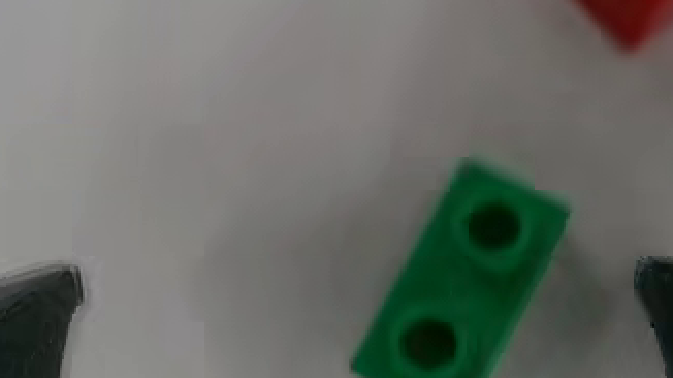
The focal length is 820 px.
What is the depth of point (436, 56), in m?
0.13
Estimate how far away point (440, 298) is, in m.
0.11
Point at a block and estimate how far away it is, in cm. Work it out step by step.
Position in the image: (453, 306)
Edges: (408, 262), (517, 321)
Apparent span = √((517 − 408)² + (321 − 262)²) = 124 px
Physical span ≈ 1.6 cm
Distance from the camera = focal length × physical span ÷ apparent span = 820 × 1.6 ÷ 124 = 10.6 cm
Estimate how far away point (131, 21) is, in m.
0.14
